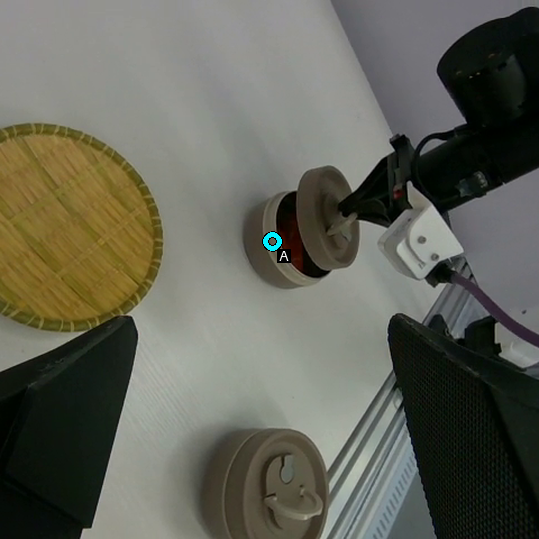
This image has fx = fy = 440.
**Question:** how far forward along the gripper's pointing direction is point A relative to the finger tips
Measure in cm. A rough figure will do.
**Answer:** 26 centimeters

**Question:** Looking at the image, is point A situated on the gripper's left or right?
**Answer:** right

